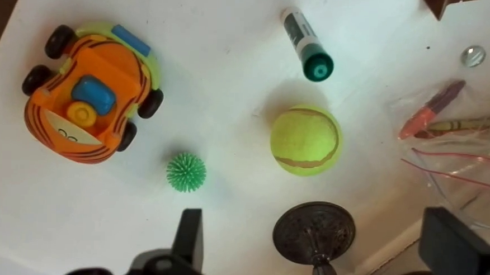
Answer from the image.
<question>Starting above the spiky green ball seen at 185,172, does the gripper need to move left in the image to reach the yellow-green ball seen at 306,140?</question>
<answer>No.</answer>
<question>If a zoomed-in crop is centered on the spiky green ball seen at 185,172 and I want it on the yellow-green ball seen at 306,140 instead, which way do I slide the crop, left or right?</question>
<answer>Right.</answer>
